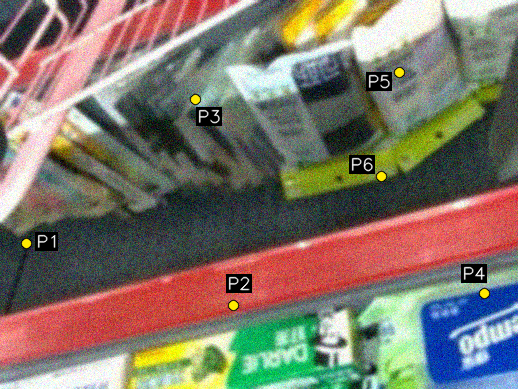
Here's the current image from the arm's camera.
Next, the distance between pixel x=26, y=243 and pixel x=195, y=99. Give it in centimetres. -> 43.9
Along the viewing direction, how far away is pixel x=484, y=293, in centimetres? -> 41.7
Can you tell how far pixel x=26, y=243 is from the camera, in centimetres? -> 113.5
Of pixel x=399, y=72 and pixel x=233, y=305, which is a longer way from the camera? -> pixel x=399, y=72
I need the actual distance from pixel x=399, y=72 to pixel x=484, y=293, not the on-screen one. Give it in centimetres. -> 40.2
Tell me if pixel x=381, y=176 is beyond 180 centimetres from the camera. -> No
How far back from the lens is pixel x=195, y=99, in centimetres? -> 91.7
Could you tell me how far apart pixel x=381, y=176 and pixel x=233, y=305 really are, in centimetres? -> 40.7
